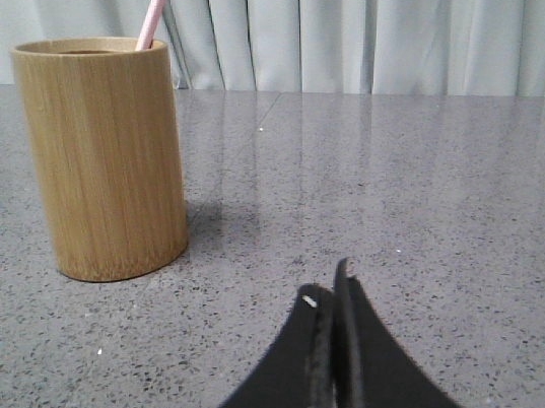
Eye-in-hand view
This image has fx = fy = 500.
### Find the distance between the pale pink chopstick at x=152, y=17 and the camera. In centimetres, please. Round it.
around 30 centimetres

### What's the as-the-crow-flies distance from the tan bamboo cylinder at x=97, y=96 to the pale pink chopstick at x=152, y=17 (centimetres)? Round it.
around 8 centimetres

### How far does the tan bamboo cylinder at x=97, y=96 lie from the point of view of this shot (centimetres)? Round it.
around 25 centimetres

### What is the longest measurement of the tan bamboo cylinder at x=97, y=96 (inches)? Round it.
around 6 inches

